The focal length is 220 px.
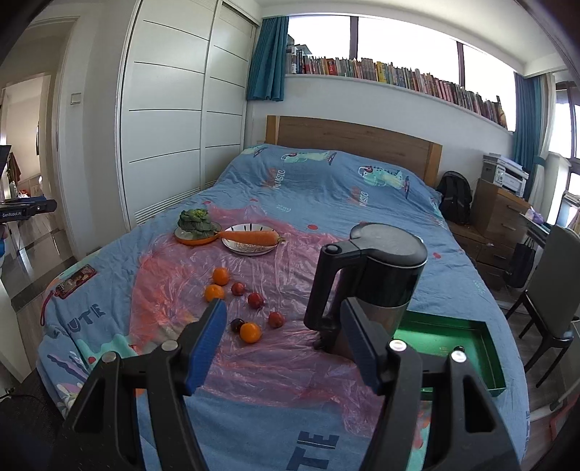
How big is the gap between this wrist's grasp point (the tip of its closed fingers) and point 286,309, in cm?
36.0

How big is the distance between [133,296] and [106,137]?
0.964 m

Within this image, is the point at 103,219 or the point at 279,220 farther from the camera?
the point at 103,219

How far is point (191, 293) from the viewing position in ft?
1.606

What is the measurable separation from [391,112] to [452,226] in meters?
1.041

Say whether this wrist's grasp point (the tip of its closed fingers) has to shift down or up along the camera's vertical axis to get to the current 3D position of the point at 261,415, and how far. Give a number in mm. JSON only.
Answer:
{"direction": "down", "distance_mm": 227}

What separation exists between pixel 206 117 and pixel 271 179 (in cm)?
73.7

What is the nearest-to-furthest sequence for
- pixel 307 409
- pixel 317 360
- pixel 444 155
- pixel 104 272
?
pixel 307 409 < pixel 317 360 < pixel 104 272 < pixel 444 155

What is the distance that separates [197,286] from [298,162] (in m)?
1.112

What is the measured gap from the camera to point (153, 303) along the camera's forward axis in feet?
1.434

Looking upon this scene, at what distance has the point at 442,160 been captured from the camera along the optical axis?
1.444 meters

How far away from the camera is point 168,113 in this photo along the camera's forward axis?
3.447ft

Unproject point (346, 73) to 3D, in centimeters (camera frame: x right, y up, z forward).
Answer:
(53.9, 145.7, 145.5)

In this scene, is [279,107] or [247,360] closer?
[247,360]

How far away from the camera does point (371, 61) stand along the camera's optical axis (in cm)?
132.5

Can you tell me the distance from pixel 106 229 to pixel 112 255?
0.813 meters

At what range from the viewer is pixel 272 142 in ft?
6.208

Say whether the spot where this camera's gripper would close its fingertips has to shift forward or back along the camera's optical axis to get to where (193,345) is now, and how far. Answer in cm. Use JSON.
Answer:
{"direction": "back", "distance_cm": 5.6}

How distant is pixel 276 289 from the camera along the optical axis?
521 millimetres

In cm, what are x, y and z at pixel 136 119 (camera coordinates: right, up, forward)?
(-77.8, 65.4, 85.2)

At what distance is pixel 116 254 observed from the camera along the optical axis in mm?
603

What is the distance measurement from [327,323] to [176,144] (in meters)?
1.405

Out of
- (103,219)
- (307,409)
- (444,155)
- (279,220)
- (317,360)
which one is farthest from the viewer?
(444,155)

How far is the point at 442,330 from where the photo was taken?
1.344ft

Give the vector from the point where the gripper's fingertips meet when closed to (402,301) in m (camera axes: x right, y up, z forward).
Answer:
(0.178, -0.052, 0.163)

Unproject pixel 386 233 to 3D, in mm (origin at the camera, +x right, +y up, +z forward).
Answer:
(164, 16, 328)

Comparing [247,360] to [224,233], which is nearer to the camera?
[247,360]
